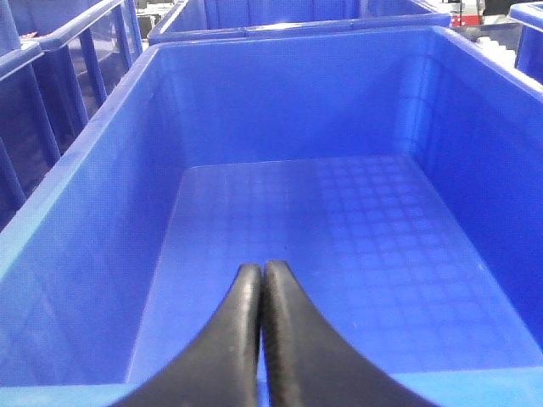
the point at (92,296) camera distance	26.0 cm
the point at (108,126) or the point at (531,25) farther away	the point at (531,25)
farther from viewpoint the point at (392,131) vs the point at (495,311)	the point at (392,131)
